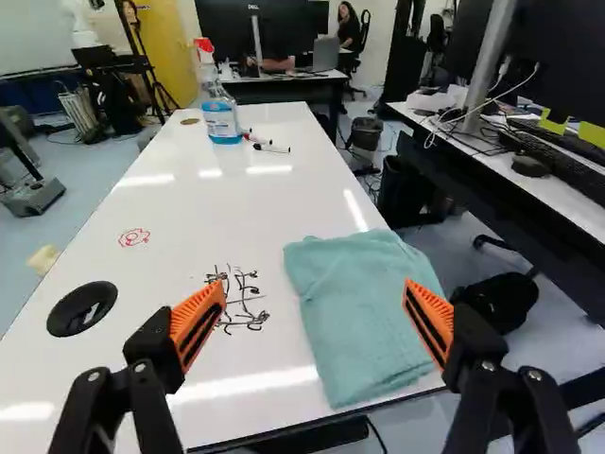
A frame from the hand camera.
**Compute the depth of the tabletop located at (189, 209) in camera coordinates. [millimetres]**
Roughly 481 millimetres.

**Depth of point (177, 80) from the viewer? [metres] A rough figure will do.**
It's about 3.43 metres away.

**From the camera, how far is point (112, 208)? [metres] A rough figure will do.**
Its depth is about 0.49 metres.

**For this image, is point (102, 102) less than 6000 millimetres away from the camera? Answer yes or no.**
Yes

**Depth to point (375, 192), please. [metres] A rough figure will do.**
Roughly 1.95 metres.

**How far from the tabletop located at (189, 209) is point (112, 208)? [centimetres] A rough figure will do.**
About 17 centimetres, straight-line.

